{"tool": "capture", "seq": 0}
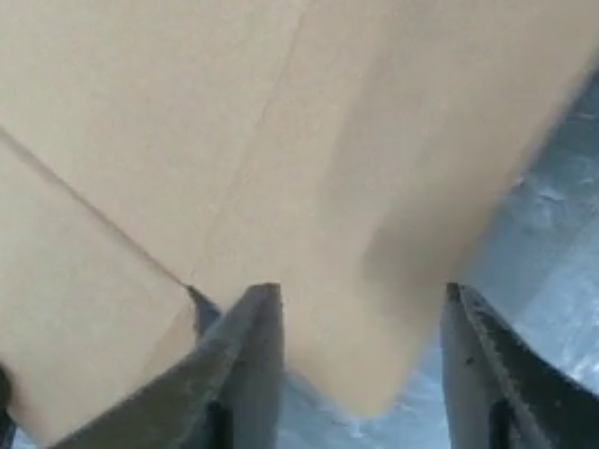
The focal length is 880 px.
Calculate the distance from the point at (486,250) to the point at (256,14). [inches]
~2.9 inches

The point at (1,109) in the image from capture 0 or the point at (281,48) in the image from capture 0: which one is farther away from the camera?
I'd go with the point at (1,109) in the image from capture 0.

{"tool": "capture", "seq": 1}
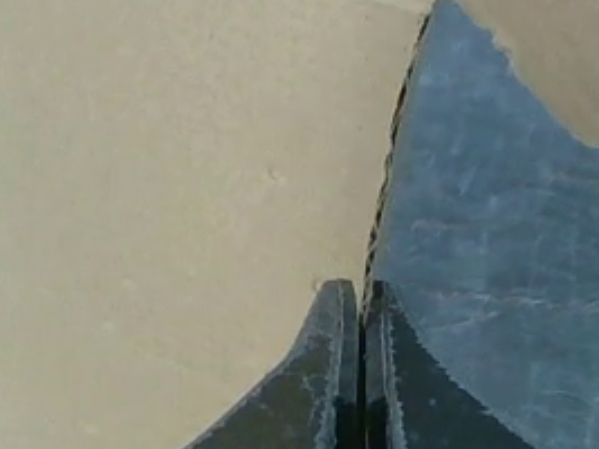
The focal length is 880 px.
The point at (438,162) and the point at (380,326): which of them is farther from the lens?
The point at (438,162), I'd say.

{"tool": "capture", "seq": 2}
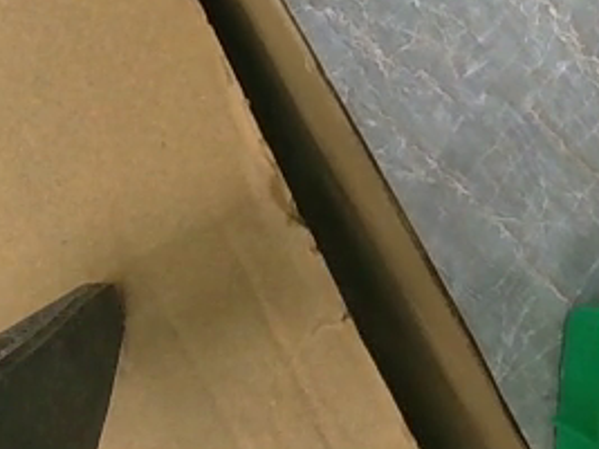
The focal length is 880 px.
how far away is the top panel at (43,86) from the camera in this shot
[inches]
Somewhere near 5.8 inches.

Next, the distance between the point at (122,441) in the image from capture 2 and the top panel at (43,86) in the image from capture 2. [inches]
Around 2.5 inches, point to point.

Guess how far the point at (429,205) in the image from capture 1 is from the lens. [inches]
It's about 13.3 inches away.

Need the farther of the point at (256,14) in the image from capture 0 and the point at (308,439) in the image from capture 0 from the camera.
The point at (308,439) in the image from capture 0 is the more distant one.

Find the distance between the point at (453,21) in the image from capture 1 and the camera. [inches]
Maybe 13.6 inches.

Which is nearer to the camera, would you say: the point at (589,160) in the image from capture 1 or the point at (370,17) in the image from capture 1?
The point at (370,17) in the image from capture 1, it seems.

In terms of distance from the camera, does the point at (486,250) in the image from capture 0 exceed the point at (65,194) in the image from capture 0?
nope

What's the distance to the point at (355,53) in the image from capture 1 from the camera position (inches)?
6.2 inches from the camera.

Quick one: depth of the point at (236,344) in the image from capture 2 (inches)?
Close to 6.2 inches.

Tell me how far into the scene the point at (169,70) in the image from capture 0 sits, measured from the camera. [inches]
8.1 inches from the camera.

